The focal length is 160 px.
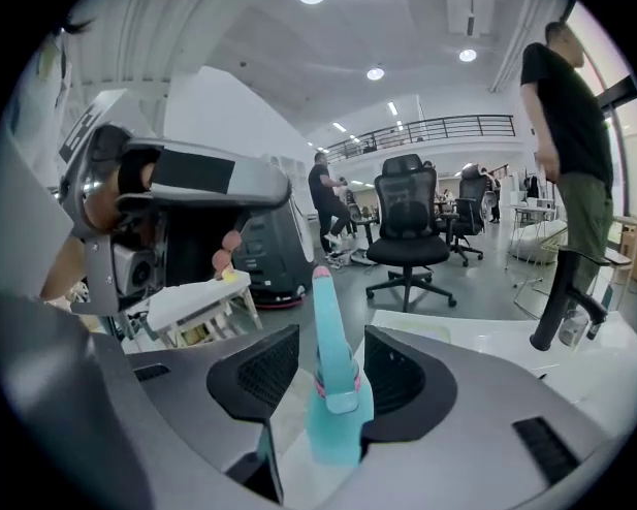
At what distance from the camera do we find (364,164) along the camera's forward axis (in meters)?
4.737

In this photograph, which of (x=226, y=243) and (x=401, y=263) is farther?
(x=401, y=263)

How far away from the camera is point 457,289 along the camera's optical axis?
95.5 cm

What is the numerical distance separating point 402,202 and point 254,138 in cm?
245.1

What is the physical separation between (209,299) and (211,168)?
2.198ft

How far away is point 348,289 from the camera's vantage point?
1352 millimetres

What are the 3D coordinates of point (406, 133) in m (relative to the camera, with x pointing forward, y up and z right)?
(3.918, 4.041, 2.882)

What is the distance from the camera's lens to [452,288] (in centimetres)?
98.8

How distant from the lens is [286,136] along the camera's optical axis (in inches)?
105.63

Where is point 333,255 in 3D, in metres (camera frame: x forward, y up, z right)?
(2.246, -0.008, 0.225)

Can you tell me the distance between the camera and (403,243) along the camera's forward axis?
98.6 centimetres

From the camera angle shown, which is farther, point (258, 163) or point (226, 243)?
point (226, 243)

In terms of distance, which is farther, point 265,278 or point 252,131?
point 252,131

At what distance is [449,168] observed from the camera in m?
3.943

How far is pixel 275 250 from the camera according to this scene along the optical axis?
1.122 m

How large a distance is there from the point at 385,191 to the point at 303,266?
927 millimetres

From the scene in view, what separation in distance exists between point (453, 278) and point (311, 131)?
6486 millimetres

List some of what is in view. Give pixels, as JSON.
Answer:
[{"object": "bottle", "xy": [335, 402]}]
